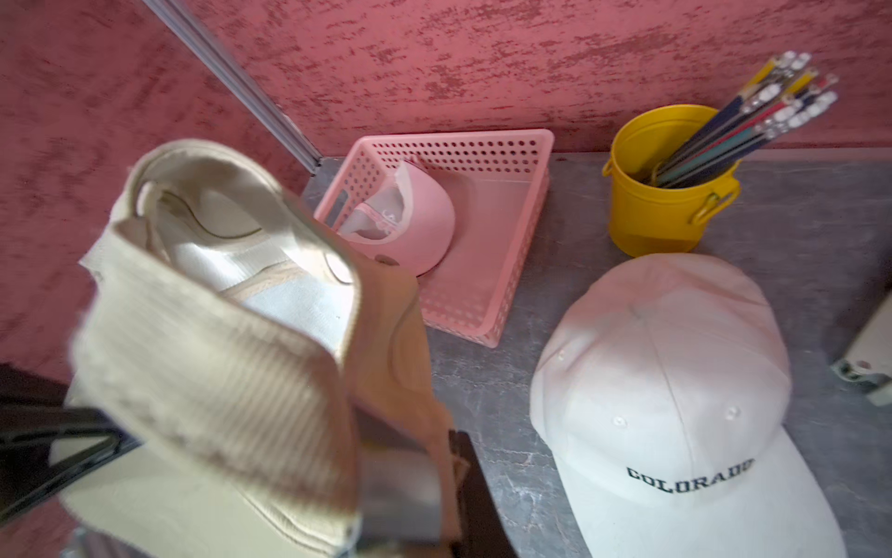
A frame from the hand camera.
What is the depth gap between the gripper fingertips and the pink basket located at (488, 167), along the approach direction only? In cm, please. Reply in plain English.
Projected onto the approach axis, the distance from the fingertips to the pink basket located at (488, 167) comes to 42.5 centimetres.

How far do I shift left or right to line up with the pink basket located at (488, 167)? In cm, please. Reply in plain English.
Compared with the fingertips, the pink basket located at (488, 167) sits off to the side by 6.8 centimetres to the right.

